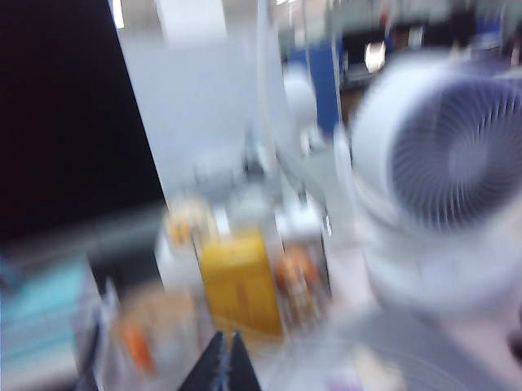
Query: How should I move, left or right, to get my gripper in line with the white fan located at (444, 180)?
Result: Right!
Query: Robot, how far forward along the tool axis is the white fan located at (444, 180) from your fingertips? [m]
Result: Close to 0.327 metres.
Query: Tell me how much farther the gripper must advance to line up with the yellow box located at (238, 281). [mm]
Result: 270 millimetres or so.
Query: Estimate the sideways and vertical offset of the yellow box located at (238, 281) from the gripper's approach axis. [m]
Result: Move the gripper 0.030 metres left and 0.248 metres down.
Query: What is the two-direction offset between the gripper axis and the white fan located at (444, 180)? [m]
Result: In gripper coordinates, pointing the fingers straight at the white fan located at (444, 180) calls for a shift of 0.214 metres right and 0.135 metres down.
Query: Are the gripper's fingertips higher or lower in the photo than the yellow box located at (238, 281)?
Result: The gripper's fingertips are lower in the photo.
